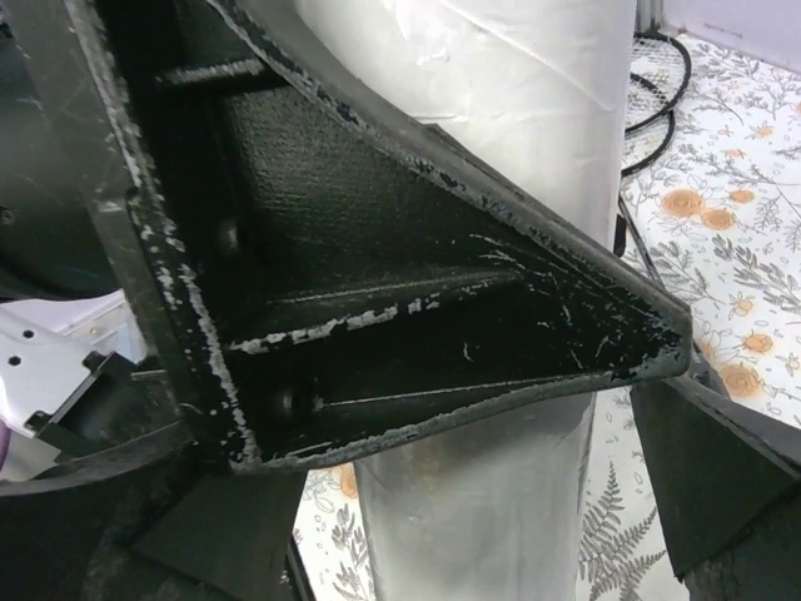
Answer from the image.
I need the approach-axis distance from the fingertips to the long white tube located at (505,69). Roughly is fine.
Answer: Roughly 8 millimetres
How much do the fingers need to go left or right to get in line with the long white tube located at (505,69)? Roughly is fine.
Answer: 5 millimetres right
